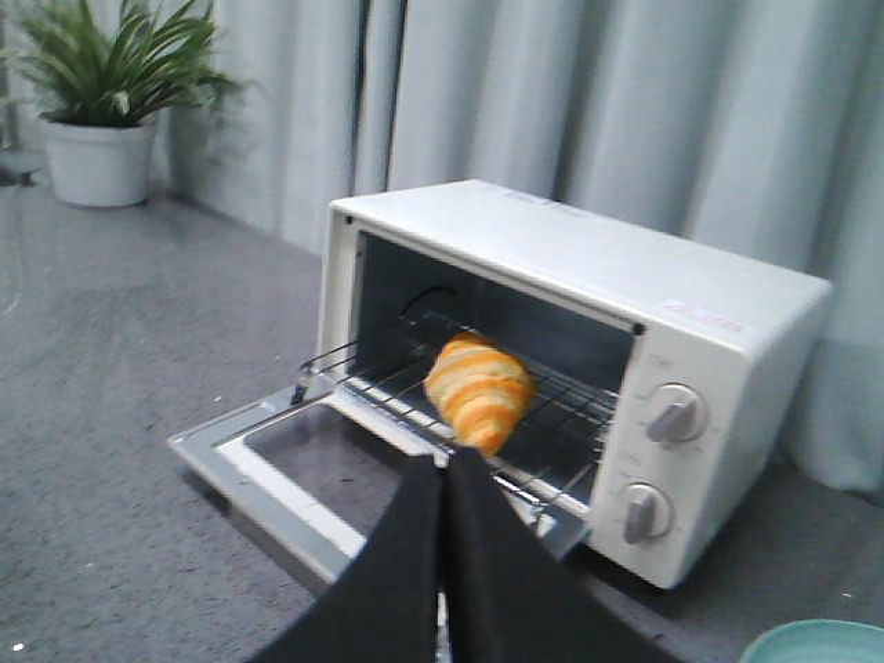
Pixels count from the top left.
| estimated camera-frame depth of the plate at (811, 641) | 0.44 m |
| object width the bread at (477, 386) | 0.08 m |
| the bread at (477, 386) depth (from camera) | 0.51 m |
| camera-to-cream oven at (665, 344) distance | 0.42 m |
